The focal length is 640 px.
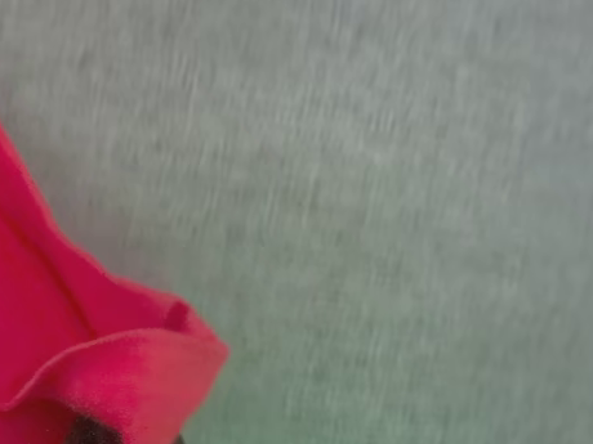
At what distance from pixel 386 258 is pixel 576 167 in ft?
0.15

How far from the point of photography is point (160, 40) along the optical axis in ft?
0.40

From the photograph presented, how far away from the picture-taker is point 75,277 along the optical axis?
10.4 centimetres

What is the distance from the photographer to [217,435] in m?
0.12

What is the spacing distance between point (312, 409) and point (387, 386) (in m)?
0.02

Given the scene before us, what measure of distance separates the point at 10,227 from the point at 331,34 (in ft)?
0.24

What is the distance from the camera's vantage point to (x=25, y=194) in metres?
0.10

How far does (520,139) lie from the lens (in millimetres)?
146

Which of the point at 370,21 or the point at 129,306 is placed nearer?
the point at 129,306

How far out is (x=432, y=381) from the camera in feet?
0.43

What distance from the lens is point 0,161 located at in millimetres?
102

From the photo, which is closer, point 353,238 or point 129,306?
point 129,306

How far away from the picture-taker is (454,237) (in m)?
0.14

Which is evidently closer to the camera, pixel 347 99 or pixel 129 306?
pixel 129 306

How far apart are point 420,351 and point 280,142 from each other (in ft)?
0.16

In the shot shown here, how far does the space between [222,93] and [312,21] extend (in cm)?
2.3

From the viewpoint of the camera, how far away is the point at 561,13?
0.15 metres

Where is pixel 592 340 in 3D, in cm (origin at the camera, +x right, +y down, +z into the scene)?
(5.8, 2.5, 14.6)

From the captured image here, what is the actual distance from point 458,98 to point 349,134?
0.02 m

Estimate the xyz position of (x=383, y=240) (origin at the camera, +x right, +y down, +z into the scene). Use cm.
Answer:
(1.6, 0.4, 13.3)

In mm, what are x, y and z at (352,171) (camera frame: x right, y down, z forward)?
(10, -9, 133)
